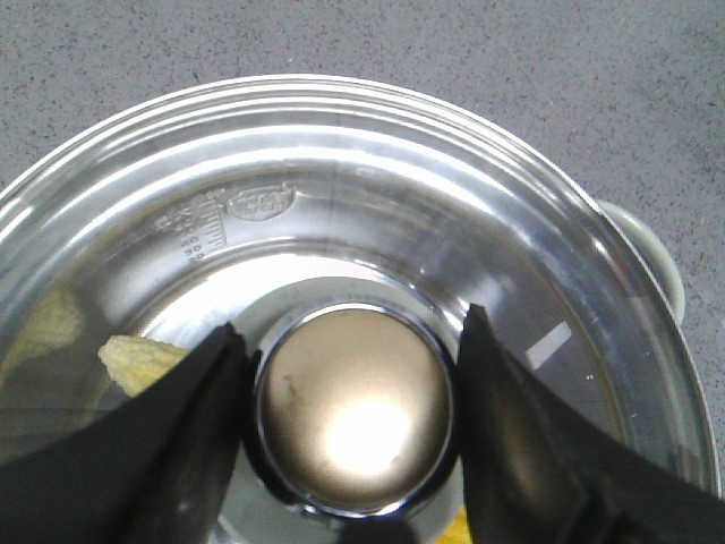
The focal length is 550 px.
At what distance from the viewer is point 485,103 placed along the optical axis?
0.405 m

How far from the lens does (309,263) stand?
0.886 feet

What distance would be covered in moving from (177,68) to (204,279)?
0.632 ft

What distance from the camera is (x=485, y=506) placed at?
0.098 m

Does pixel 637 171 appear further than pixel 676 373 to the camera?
Yes

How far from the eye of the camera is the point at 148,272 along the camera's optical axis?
22.4cm

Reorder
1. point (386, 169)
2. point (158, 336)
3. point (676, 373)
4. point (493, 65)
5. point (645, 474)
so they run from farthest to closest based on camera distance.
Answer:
point (493, 65) > point (158, 336) > point (386, 169) > point (676, 373) > point (645, 474)

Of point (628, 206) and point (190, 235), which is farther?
point (628, 206)

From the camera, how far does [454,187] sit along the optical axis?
0.215m

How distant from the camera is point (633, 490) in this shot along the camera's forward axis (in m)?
0.068

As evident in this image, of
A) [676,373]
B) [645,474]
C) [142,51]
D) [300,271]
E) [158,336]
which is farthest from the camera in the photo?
[142,51]

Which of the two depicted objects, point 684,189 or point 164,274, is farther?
point 684,189

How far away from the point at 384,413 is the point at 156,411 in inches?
1.66

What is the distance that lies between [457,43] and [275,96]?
0.264 metres

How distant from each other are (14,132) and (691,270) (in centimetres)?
44.0

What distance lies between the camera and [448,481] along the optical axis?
0.354 feet

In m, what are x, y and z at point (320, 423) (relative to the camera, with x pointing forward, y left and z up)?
(0.103, 0.008, -0.033)

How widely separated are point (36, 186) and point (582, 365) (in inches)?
7.75

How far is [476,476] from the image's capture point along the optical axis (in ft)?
0.340

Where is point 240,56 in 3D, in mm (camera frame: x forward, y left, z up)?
(393, 87, 134)

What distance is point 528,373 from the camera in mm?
97

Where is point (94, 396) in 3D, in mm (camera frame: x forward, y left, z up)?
(225, 108, -60)

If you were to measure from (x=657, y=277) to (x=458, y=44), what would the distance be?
26.7 cm
